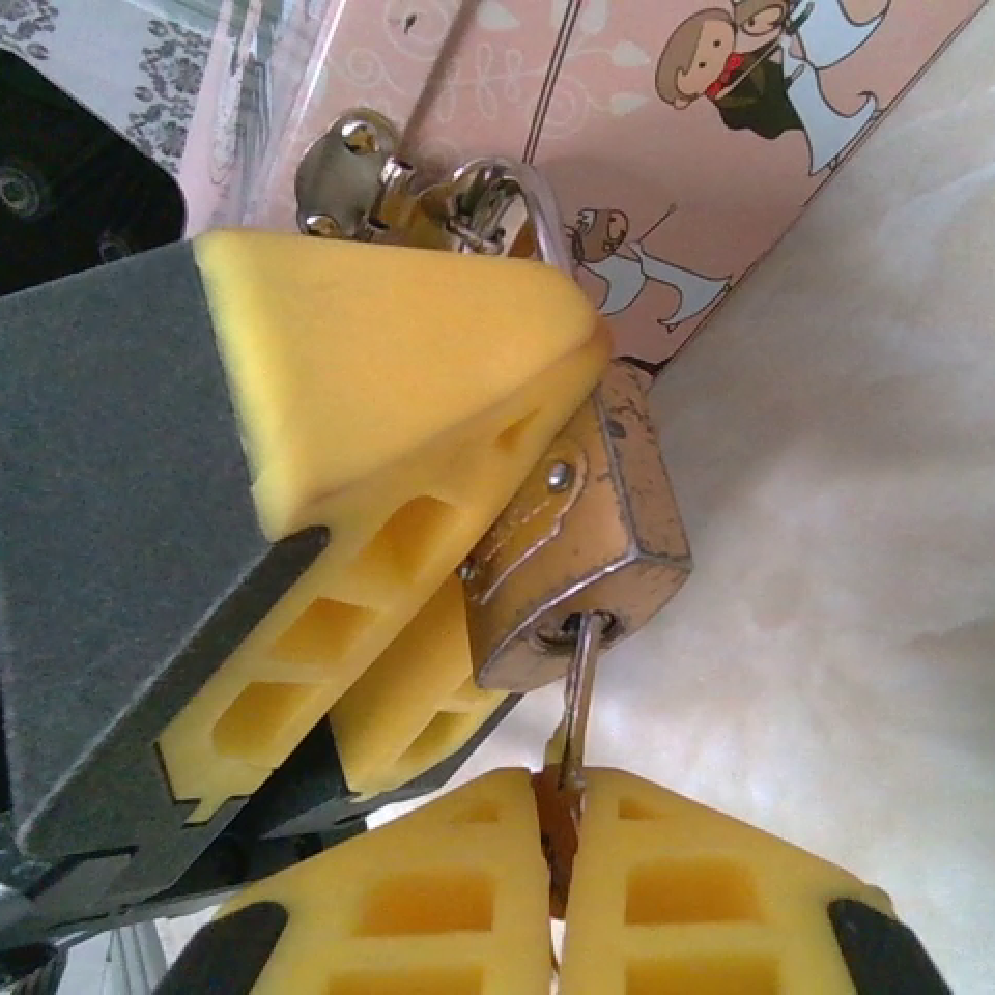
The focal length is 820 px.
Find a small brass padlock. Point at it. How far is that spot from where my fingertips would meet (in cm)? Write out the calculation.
Where the fingertips would meet: at (546, 814), depth ~ 9.3 cm
Small brass padlock: at (589, 537), depth ~ 8.2 cm
Forward = object depth - fingertip depth = 8.2 - 9.3 = -1.1 cm
Right of the fingertips ~ 0.4 cm
Down from the fingertips ~ -3.2 cm
Total distance = sqrt(forward**2 + right**2 + down**2) = sqrt((-1.1)**2 + 0.4**2 + (-3.2)**2) = 3.4 cm
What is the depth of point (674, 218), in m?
0.13
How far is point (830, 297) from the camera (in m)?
0.14
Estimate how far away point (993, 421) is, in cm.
10.8
